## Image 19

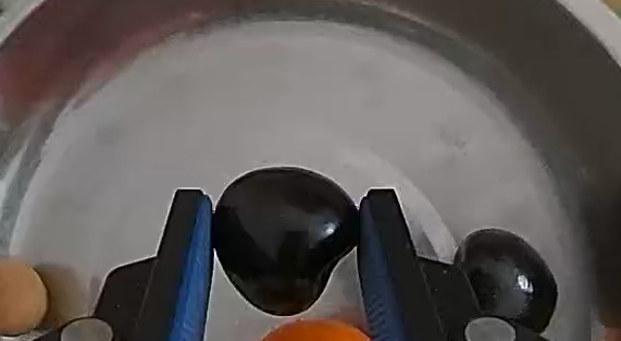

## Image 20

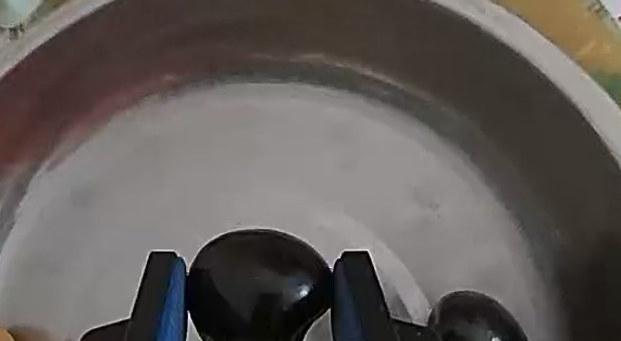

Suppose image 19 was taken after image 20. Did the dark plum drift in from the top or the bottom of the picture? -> The bottom.
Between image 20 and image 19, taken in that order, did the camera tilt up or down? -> Down.
